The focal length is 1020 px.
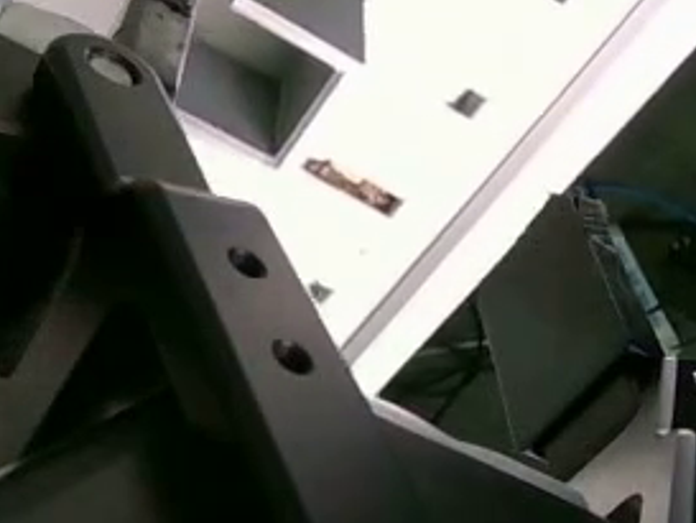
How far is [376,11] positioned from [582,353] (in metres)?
0.152

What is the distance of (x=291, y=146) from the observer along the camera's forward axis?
241 mm

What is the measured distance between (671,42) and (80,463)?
9.36 inches

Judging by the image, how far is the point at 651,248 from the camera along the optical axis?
1.298 m

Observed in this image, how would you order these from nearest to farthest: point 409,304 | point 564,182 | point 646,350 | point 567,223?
1. point 646,350
2. point 567,223
3. point 564,182
4. point 409,304

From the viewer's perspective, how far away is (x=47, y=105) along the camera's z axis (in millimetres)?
107

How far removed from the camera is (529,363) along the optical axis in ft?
0.473

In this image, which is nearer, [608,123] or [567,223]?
[567,223]

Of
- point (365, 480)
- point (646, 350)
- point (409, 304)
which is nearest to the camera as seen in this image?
point (365, 480)

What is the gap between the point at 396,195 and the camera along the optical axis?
0.305 m

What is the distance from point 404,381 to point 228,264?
4.507ft

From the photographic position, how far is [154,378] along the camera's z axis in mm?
89

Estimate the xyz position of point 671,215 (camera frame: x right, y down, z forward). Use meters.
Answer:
(0.396, -0.055, 1.267)

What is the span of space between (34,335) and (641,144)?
3.892ft

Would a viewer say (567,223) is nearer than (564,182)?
Yes

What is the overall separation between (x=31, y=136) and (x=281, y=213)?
0.204 metres

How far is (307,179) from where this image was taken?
0.302m

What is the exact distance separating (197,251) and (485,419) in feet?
4.726

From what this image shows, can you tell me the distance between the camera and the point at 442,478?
9.3 centimetres

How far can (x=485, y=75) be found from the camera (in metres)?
0.282

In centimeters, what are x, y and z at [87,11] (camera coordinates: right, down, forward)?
(-6.8, -6.5, 26.3)

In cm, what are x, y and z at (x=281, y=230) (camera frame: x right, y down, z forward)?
(-2.1, -0.9, 31.2)

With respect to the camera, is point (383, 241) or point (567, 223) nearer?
point (567, 223)
